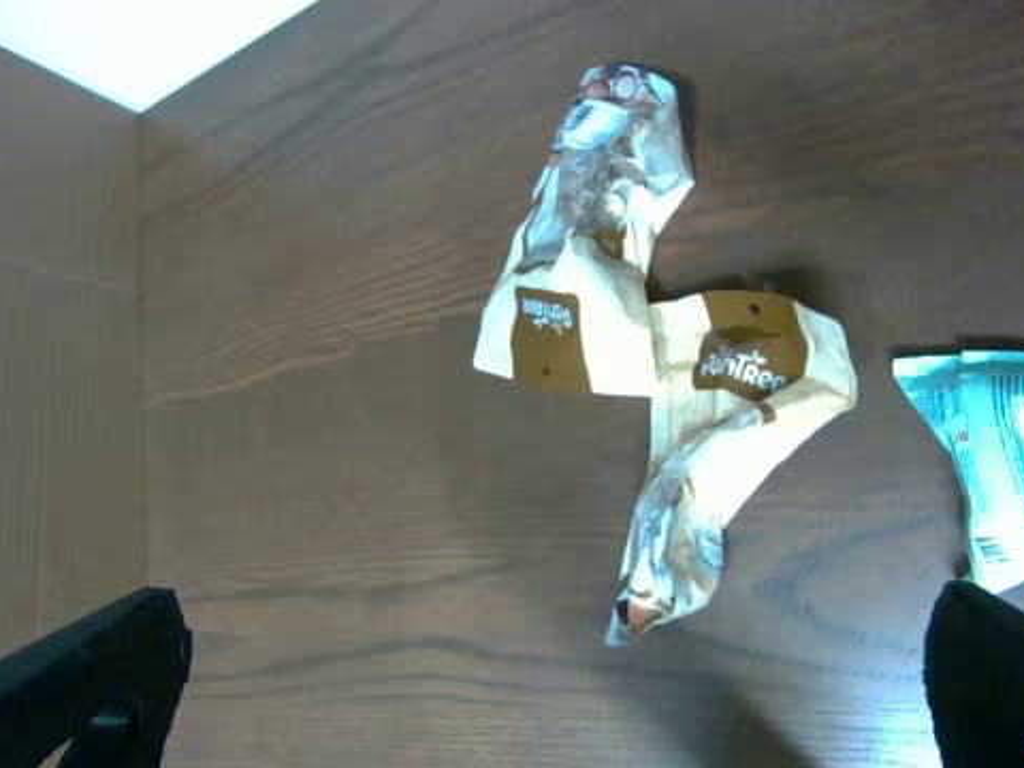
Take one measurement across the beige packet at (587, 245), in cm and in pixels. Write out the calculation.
Actual size ≈ 22.1 cm
Edge pixels: (561, 387), (622, 64)
Size in pixels = √((622 - 561)² + (387 - 64)²) = 329 px
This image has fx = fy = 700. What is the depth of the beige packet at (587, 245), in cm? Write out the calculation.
Distance = focal length · actual size / size in pixels = 700 · 22.1 / 329 = 47.0 cm
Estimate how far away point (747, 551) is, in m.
0.41
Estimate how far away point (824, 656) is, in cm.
38.3
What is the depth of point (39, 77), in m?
0.69
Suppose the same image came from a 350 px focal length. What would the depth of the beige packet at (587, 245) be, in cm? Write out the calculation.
Distance = focal length · actual size / size in pixels = 350 · 22.1 / 329 = 23.5 cm
